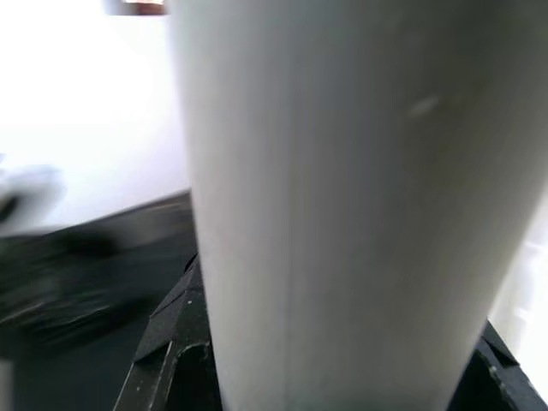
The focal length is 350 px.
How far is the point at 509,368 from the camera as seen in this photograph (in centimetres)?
6.2

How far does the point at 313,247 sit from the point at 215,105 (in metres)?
0.027

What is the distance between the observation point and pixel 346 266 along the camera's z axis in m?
0.055

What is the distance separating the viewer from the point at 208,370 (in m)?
0.062

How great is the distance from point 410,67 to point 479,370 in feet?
0.182

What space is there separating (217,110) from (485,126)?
3.9cm

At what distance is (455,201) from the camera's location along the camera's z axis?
0.050m

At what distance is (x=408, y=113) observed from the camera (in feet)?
0.156

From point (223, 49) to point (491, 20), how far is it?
37 millimetres

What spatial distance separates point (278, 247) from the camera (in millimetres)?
55

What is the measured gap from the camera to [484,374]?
0.063 meters

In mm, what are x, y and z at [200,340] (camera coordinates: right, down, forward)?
(-14, 25, 63)

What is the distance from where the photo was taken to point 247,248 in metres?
0.058

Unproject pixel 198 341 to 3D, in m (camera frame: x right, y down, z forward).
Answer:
(-0.014, 0.025, 0.062)

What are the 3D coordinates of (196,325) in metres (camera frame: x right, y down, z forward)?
(-0.015, 0.023, 0.065)

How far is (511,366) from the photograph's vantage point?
0.205ft

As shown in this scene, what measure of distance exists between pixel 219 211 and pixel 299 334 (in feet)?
0.085

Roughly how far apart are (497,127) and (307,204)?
29mm
